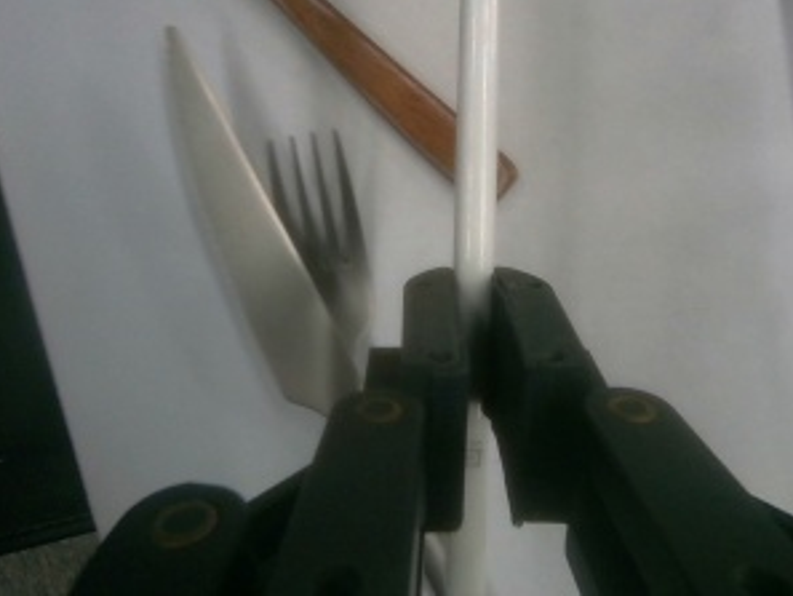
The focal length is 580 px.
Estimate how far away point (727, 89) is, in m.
0.183
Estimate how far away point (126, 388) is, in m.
0.162
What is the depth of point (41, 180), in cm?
15.4
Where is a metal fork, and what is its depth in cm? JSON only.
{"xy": [324, 228], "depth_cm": 16.6}
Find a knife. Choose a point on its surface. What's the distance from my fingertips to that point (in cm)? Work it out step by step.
Where the fingertips would meet: pixel (466, 320), depth ≈ 11.2 cm
Knife: pixel (257, 257), depth ≈ 15.0 cm
Forward = object depth - fingertip depth = 15.0 - 11.2 = 3.8 cm
Right of the fingertips ≈ -5.1 cm
Down from the fingertips ≈ -1.3 cm
Distance = √(forward² + right² + down²) = √(3.8² + (-5.1)² + (-1.3)²) = 6.5 cm
